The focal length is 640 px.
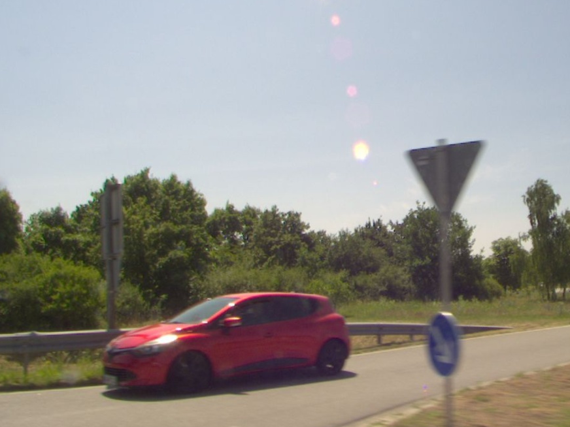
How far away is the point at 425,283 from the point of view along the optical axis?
56062 mm

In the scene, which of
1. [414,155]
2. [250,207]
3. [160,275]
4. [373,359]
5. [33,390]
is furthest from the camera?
[250,207]

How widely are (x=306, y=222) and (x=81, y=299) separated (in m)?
31.8

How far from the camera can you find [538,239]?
51.6 metres

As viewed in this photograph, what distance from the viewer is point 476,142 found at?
5754 mm

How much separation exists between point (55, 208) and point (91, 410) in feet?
143

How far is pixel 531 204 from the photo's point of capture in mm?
51252

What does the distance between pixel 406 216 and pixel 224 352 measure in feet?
186

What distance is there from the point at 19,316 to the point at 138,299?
23.0ft

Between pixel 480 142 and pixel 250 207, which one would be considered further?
pixel 250 207

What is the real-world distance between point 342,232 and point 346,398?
51474 millimetres

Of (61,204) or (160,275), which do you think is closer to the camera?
(160,275)

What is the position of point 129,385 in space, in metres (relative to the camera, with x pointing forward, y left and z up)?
(9.21, 2.11, -2.31)

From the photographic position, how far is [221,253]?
5944 cm

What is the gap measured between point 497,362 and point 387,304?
31.0 metres

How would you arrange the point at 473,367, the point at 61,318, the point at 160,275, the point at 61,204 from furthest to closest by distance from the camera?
the point at 61,204 > the point at 160,275 > the point at 61,318 > the point at 473,367

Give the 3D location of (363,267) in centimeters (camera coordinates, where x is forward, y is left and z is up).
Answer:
(5728, -706, -459)

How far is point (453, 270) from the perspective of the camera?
182ft

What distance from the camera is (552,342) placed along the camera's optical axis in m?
15.9

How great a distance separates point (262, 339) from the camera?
10.1 metres

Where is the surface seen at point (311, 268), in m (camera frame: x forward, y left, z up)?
(52.41, -2.25, -4.28)

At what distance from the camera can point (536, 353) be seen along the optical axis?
44.4 feet

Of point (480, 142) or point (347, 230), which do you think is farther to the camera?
point (347, 230)
